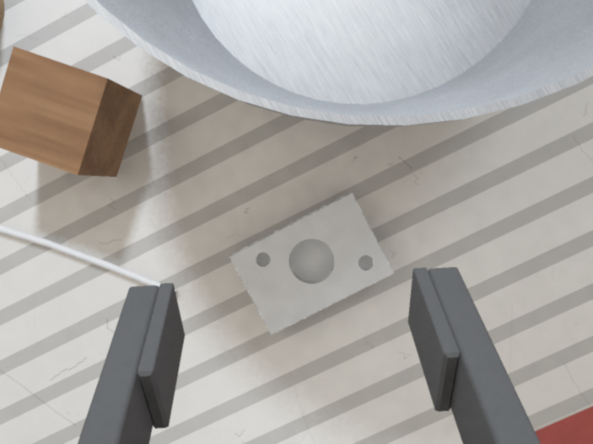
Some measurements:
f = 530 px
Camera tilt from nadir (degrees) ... 5
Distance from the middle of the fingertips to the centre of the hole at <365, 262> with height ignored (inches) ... 1.2
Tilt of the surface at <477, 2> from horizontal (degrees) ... 0
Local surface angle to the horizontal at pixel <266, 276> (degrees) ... 0
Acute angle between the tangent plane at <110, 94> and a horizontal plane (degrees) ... 90
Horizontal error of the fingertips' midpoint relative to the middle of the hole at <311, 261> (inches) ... 0.7
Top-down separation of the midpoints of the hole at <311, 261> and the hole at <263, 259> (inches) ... 1.0
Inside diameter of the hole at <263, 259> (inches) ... 0.3
